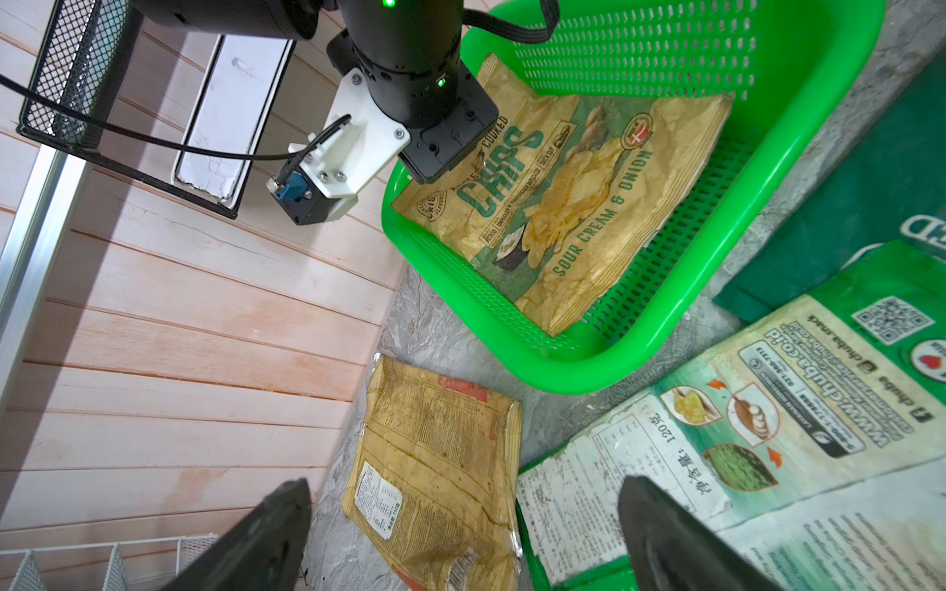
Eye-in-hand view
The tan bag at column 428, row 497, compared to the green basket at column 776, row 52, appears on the left side in the image.
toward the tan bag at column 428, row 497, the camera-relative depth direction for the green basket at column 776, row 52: farther
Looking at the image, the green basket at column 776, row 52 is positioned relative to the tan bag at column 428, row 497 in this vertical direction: up.
